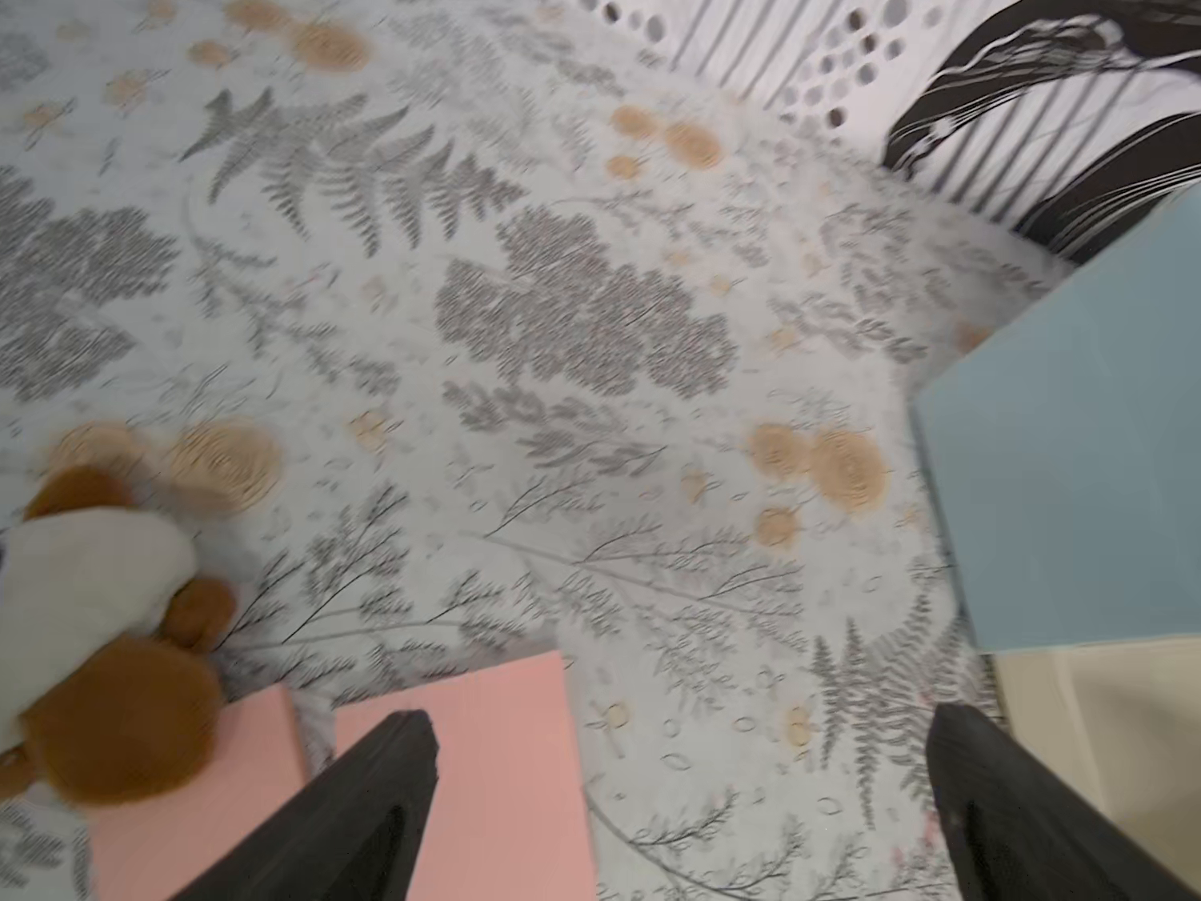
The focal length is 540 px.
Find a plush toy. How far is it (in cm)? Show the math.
Position in the image: (58, 638)
Edges: (57, 792), (70, 470)
Size in pixels = √((70 − 57)² + (792 − 470)²) = 322 px
Actual size ≈ 9.6 cm
Depth = focal length × actual size / size in pixels = 540 × 9.6 / 322 = 16.1 cm
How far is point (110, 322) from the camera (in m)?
0.221
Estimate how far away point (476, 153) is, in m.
0.305
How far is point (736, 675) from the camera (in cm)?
23.1
